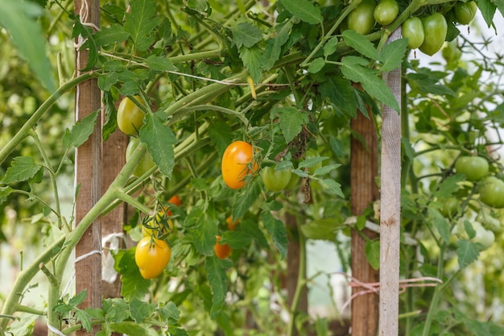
### Which is bigger, the green leaf at pixel <159, 143> or the green tomato at pixel <433, 33>?
the green leaf

### What would you say the width of the orange tomato at pixel <237, 163> is?
around 4.6 cm

### What is the depth value of the green leaf at pixel <159, 143>?
around 100.6 cm

